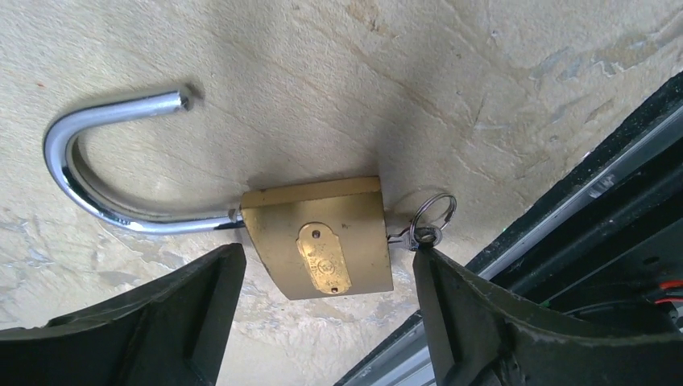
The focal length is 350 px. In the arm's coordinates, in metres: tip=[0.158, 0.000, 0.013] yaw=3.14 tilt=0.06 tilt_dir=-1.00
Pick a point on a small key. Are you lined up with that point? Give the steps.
Small key: at (428, 233)
Where the gripper would land: (328, 251)
Offset right in the picture ≈ 0.042 m
Offset up in the picture ≈ 0.005 m
Picture right, in the arm's axes = (cos(yaw), sin(yaw)) = (cos(3.14), sin(3.14)) = (-1.000, 0.002)
Picture up, in the arm's axes = (-sin(yaw), cos(yaw)) = (-0.002, -1.000)
Move = offset right · picture right + offset up · picture up = 0.042 · (-1.000, 0.002) + 0.005 · (-0.002, -1.000) = (-0.042, -0.005) m
New position = tip + move = (0.158, 0.000) + (-0.042, -0.005) = (0.116, -0.005) m
Length of the move = √((-0.042)² + (-0.005)²) = 0.042 m
Lined up (within 0.02 m)? 0.042 ≥ 0.02, so no
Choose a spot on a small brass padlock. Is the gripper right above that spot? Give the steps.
Small brass padlock: at (316, 228)
Where the gripper would land: (328, 251)
Offset right in the picture ≈ -0.003 m
Offset up in the picture ≈ 0.023 m
Picture right, in the arm's axes = (cos(yaw), sin(yaw)) = (cos(3.14), sin(3.14)) = (-1.000, 0.002)
Picture up, in the arm's axes = (-sin(yaw), cos(yaw)) = (-0.002, -1.000)
Move = offset right · picture right + offset up · picture up = -0.003 · (-1.000, 0.002) + 0.023 · (-0.002, -1.000) = (0.003, -0.023) m
New position = tip + move = (0.158, 0.000) + (0.003, -0.023) = (0.161, -0.023) m
Length of the move = √(0.003² + (-0.023)²) = 0.023 m
Lined up (within 0.02 m)? 0.023 ≥ 0.02, so no
